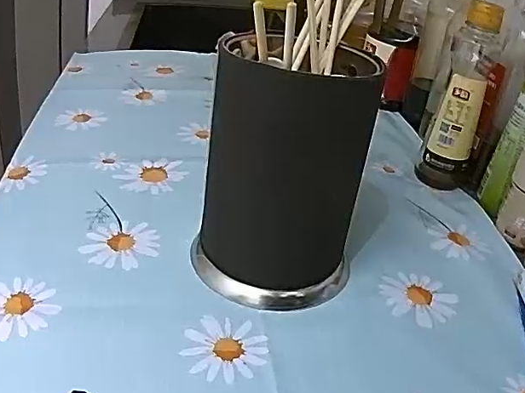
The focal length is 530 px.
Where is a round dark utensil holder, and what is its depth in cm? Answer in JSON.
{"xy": [291, 137], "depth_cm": 29.5}
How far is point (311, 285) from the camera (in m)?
0.374
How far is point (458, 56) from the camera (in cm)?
47.9
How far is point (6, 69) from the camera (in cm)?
115.0
